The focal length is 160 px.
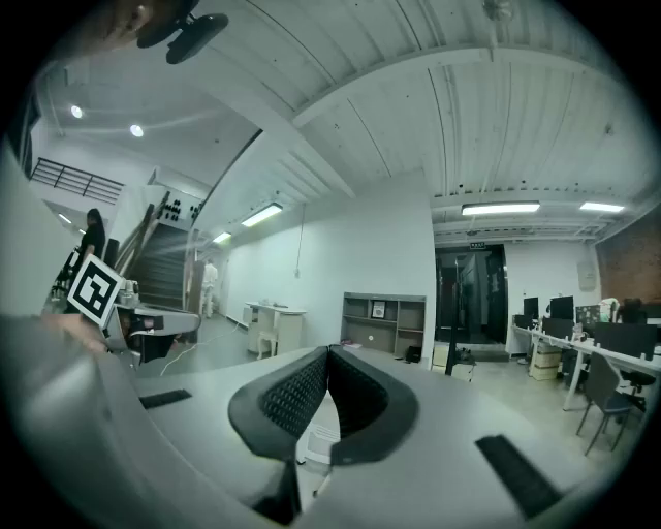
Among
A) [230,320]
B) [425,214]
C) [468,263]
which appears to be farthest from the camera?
[230,320]

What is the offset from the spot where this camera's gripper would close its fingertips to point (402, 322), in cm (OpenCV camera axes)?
(73.8, 50.9, 135.2)

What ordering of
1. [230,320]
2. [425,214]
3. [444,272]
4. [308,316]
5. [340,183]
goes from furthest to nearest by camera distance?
1. [230,320]
2. [444,272]
3. [308,316]
4. [340,183]
5. [425,214]

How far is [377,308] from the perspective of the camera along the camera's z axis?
164.5cm

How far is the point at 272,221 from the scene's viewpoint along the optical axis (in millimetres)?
3499

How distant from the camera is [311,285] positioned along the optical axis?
2.332 metres

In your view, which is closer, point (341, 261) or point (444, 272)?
point (341, 261)

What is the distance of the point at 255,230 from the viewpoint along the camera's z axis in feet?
12.948

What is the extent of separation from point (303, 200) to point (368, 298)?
7.119 feet

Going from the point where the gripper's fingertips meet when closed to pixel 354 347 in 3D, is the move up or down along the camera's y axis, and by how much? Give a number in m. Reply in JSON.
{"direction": "down", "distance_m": 0.830}

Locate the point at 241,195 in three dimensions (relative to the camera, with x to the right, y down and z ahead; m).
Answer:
(-1.728, -1.394, 2.594)

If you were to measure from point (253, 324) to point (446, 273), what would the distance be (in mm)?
4137

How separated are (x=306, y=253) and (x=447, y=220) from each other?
2910 mm

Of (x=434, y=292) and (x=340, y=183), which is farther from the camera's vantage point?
(x=340, y=183)

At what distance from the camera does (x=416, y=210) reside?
164.3cm

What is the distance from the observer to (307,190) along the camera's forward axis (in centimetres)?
248.5

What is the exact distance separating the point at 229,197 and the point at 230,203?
19.4cm

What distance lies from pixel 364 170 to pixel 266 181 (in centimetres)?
154.1

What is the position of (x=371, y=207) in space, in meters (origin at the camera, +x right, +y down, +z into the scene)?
(0.556, -0.836, 2.014)

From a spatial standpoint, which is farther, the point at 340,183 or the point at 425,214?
the point at 340,183

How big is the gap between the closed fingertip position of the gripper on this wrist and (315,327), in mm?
2181

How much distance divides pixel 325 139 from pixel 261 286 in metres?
2.873

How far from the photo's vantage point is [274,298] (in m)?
2.804

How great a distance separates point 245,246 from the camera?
13.648 feet

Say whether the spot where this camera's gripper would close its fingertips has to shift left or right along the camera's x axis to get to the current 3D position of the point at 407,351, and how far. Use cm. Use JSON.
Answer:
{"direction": "right", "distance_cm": 78.2}

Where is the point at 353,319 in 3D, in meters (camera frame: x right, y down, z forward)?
(0.276, 0.625, 1.807)

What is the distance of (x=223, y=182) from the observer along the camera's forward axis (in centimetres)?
219.6
